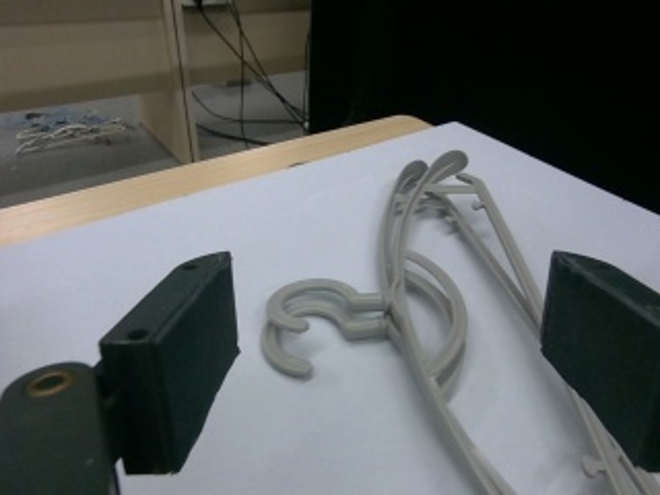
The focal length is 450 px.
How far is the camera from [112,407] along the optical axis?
0.07 m

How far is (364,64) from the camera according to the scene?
142.8 centimetres

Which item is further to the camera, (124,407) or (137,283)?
(137,283)

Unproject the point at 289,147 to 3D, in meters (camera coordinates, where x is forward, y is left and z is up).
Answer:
(0.594, 0.052, 0.132)

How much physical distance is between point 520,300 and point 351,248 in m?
0.14

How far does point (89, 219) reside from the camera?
1.446 feet

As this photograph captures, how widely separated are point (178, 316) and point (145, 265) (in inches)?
11.99

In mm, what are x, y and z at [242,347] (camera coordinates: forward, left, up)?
(297, 57, -66)

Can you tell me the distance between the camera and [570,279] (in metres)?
0.09

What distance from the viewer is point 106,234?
15.14 inches

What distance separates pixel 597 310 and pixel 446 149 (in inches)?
20.15

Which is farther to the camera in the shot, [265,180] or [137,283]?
[265,180]

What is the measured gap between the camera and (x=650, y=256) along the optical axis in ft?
1.32

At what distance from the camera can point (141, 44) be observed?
152.5 centimetres

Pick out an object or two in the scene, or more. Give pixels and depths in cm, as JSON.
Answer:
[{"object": "hook", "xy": [300, 310], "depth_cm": 32.3}]

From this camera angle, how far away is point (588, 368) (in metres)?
0.08

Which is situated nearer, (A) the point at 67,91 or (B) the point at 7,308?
(B) the point at 7,308

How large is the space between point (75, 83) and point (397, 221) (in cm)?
149.7
